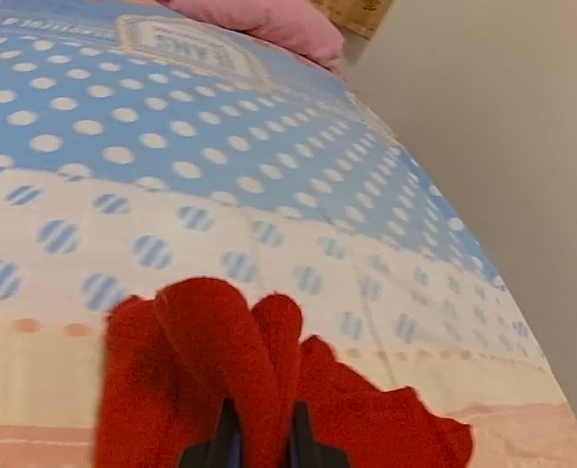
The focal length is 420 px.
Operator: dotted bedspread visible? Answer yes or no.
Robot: yes
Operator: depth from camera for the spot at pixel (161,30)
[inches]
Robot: 29.5
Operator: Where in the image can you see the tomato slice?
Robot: not found
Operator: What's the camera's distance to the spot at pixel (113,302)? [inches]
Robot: 10.0
